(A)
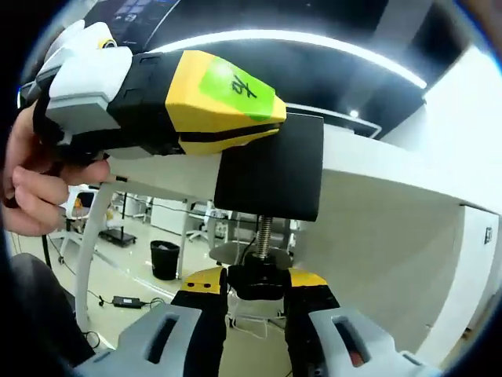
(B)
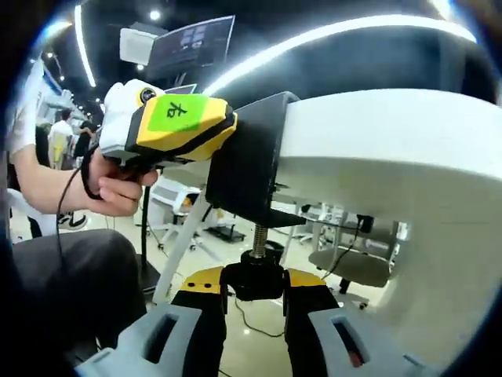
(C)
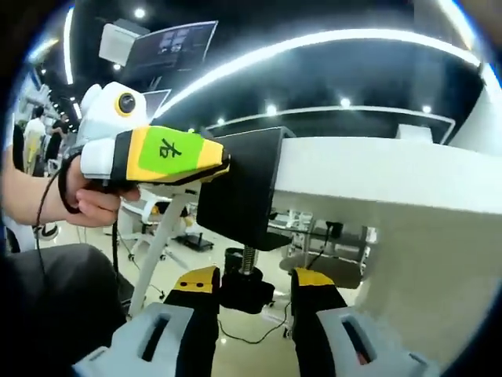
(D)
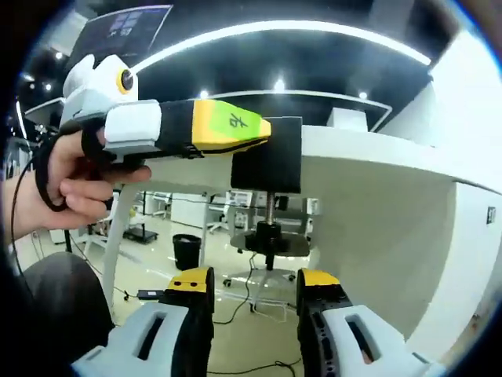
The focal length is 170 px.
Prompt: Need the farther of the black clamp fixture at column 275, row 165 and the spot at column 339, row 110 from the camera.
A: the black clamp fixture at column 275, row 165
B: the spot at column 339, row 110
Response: B

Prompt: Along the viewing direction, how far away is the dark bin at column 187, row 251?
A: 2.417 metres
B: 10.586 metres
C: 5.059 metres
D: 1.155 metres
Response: D

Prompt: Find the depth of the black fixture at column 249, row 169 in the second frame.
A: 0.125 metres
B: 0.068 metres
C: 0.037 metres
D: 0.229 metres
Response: B

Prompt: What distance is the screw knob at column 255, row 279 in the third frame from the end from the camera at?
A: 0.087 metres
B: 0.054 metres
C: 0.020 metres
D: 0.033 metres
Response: A

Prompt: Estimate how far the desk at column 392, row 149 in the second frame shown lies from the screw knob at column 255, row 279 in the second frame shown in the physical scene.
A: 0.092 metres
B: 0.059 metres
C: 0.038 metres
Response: A

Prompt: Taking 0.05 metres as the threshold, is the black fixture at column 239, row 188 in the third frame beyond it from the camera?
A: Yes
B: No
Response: A

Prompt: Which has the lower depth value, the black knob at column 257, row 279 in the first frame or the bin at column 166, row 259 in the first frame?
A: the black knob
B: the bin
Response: A

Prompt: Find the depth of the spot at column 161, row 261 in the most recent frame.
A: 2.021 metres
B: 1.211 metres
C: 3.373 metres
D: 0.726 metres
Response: B

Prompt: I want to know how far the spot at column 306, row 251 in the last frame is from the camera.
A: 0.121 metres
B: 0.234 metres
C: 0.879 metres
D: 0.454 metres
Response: C

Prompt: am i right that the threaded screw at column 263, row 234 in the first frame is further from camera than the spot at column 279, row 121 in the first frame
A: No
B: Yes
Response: B

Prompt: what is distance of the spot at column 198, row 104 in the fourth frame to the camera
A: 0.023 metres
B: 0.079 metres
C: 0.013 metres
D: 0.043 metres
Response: B

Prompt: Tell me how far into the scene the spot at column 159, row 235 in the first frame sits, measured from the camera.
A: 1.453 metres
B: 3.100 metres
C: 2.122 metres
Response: C

